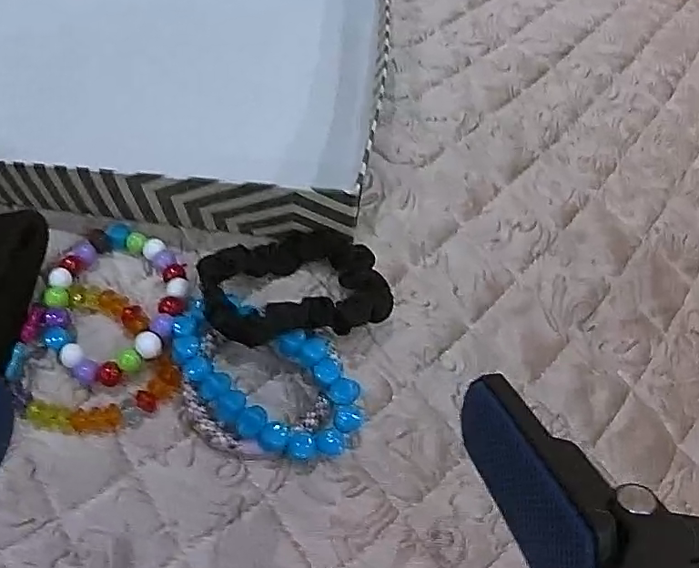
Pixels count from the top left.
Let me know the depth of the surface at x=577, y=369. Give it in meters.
About 0.209 meters
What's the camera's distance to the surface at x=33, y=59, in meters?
About 0.294 meters
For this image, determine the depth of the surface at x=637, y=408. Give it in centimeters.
About 20.0 centimeters
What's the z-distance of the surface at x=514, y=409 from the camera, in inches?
About 4.0 inches
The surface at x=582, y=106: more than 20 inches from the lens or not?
No
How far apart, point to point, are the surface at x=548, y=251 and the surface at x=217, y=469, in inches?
About 6.4 inches
